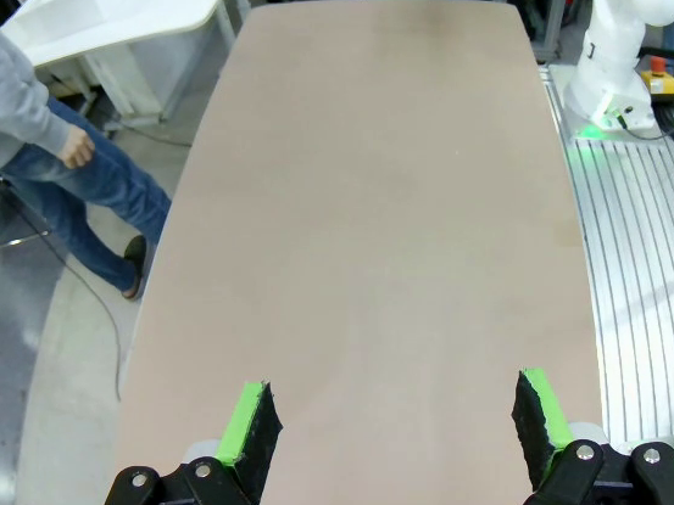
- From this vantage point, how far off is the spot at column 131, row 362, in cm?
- Close to 53.9 centimeters.
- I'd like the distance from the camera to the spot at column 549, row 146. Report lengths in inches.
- Approximately 24.3 inches.
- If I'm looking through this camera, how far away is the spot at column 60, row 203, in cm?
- Around 118.0 centimeters.
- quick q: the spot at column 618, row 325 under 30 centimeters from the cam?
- no
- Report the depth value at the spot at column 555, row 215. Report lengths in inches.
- Close to 22.0 inches.
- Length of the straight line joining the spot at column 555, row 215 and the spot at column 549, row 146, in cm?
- About 13.1 centimeters apart.
